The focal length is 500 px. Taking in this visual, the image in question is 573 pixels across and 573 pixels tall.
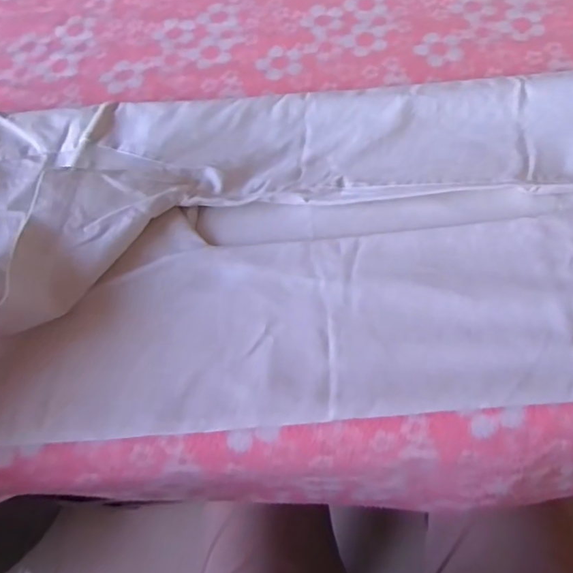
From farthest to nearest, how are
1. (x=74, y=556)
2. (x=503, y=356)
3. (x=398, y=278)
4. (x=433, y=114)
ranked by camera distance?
(x=74, y=556) → (x=433, y=114) → (x=398, y=278) → (x=503, y=356)

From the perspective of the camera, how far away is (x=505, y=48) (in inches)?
16.35

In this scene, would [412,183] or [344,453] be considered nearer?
[344,453]

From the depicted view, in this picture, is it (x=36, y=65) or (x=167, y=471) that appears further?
(x=36, y=65)

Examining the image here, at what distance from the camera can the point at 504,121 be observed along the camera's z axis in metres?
0.37

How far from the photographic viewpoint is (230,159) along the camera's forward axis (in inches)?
15.21

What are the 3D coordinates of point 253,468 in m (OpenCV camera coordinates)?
(-0.017, 0.110, 0.323)

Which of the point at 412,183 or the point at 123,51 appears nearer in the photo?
the point at 412,183

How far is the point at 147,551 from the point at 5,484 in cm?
69.4

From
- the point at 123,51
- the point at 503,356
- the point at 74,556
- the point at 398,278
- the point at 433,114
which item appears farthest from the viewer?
the point at 74,556

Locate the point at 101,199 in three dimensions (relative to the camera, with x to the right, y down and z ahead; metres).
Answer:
(-0.125, -0.063, 0.364)

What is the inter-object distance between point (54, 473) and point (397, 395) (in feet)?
0.70

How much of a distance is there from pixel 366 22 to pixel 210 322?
1.065 feet

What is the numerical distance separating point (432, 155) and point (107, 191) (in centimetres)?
23.8

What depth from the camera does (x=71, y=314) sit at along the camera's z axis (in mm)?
357

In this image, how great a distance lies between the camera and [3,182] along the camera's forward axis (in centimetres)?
41.8

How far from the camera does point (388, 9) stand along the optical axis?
45.9 centimetres

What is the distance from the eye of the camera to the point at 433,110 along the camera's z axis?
1.246 ft

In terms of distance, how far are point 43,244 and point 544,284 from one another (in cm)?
32.7

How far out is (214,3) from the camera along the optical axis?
1.653 ft

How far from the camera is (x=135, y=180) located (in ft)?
1.17

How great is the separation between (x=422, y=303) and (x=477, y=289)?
3.8cm

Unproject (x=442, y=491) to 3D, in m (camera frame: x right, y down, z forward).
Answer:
(0.115, 0.145, 0.358)
